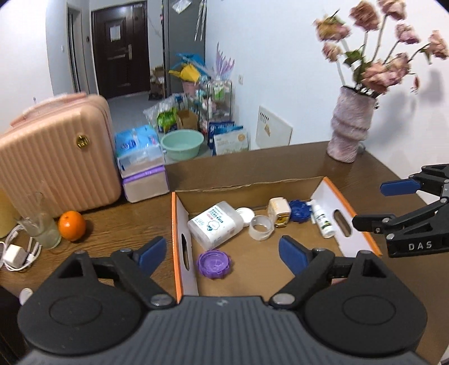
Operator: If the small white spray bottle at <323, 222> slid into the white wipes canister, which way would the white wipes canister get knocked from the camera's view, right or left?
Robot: left
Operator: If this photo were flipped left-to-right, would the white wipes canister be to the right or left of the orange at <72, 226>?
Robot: left
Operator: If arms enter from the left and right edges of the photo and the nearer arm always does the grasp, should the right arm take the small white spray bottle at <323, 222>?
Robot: yes
